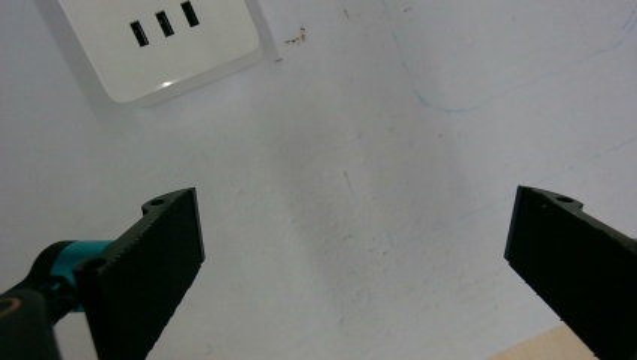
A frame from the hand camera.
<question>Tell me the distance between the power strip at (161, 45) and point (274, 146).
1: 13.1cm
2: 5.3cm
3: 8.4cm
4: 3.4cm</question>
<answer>3</answer>
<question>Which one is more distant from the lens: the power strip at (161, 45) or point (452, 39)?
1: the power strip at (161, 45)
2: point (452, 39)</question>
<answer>2</answer>
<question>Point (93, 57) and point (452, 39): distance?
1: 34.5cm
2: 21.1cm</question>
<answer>2</answer>
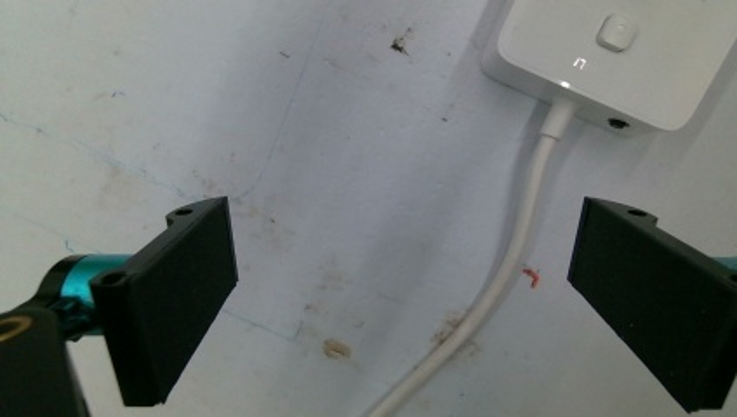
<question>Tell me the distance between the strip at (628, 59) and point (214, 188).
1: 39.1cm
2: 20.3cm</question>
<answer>2</answer>
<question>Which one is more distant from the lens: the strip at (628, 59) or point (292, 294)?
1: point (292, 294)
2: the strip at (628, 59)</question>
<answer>1</answer>
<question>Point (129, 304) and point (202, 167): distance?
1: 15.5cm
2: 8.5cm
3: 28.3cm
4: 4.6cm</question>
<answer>1</answer>
